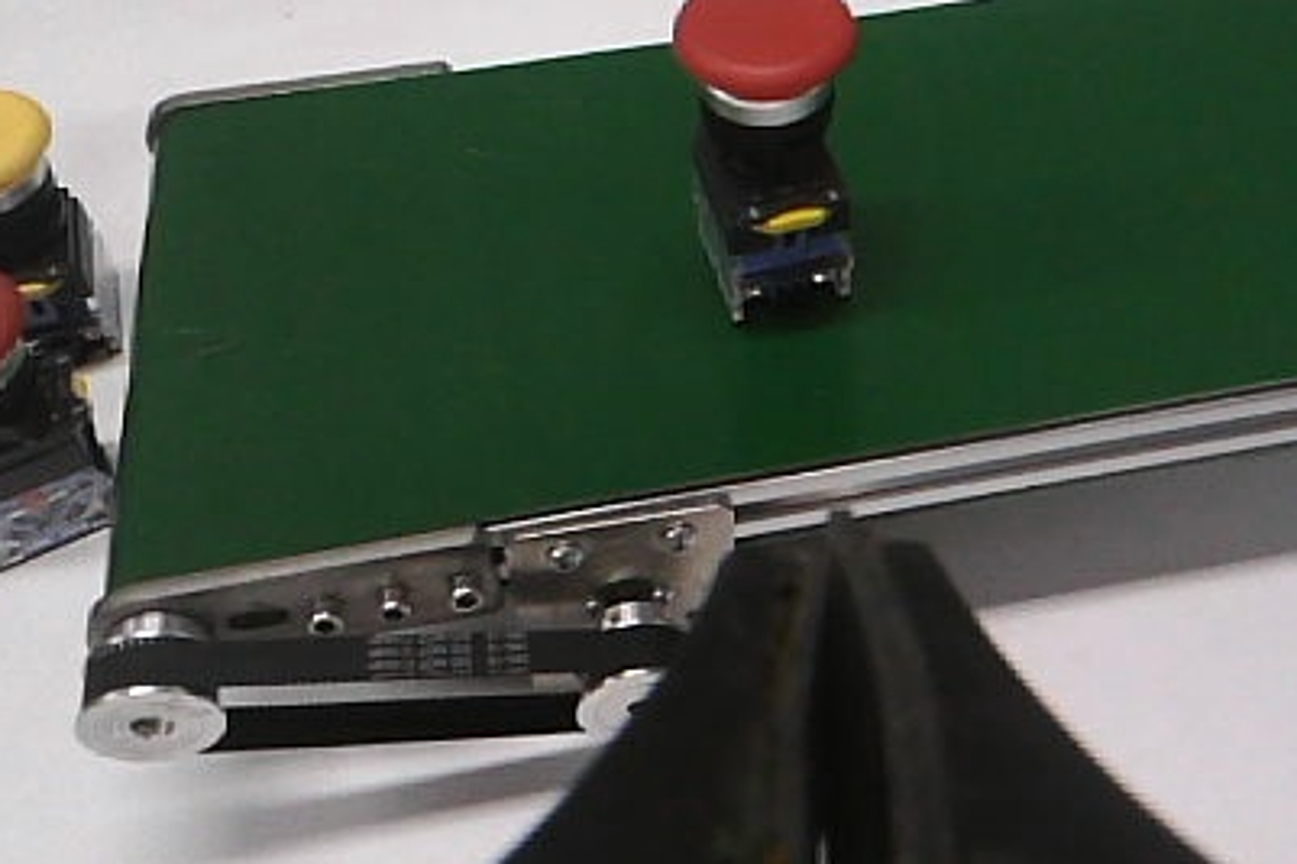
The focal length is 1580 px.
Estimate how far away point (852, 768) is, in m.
0.107
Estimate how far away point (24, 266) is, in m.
0.425
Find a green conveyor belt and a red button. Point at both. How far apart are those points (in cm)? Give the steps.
Green conveyor belt: pixel (431, 309), depth ≈ 37.5 cm
Red button: pixel (761, 33), depth ≈ 32.2 cm
Offset across the image ≈ 9.8 cm
Depth offset = 37.5 - 32.2 = 5.3 cm
Straight-line distance = √(offset across the image² + depth offset²) = √(9.8² + 5.3²) = 11.1 cm
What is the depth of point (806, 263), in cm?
35.6
